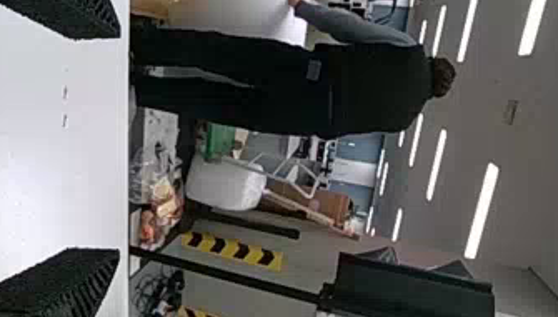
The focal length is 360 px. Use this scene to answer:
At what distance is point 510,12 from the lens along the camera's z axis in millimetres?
4322

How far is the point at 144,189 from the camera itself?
202.2 cm

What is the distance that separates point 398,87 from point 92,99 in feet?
4.86

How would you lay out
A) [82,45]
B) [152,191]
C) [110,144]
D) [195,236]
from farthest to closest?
[195,236], [152,191], [110,144], [82,45]

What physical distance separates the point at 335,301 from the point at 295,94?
39.21 inches

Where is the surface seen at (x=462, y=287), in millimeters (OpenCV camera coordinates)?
(853, 604, 1768)

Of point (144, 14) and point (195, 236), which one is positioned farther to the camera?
point (195, 236)

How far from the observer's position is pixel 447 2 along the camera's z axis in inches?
296.42

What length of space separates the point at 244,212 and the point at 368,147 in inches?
388.11

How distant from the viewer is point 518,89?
380.5 centimetres

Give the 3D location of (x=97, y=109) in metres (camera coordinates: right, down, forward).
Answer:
(-0.271, -0.073, 0.518)

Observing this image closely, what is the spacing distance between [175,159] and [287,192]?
1241 millimetres

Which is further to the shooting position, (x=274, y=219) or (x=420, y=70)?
(x=274, y=219)

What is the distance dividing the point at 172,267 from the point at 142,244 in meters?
0.62

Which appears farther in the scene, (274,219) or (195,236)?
(274,219)

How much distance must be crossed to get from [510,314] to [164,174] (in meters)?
2.32

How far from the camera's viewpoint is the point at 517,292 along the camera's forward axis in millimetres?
2655

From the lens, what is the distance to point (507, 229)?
3.56 m

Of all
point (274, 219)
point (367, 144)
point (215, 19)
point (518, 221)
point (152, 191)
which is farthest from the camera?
point (367, 144)

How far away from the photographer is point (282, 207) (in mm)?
3064

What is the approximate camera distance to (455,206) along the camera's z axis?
516.1 centimetres

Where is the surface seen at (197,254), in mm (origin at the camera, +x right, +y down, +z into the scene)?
(-625, 728, 2742)

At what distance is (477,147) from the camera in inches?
183.78
